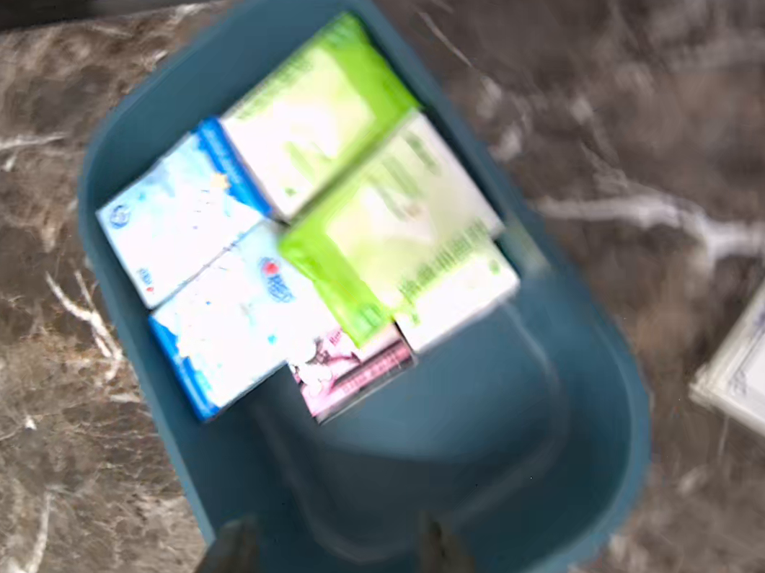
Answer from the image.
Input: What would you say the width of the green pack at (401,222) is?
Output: 72 millimeters
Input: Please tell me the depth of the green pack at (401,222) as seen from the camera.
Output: 189 millimeters
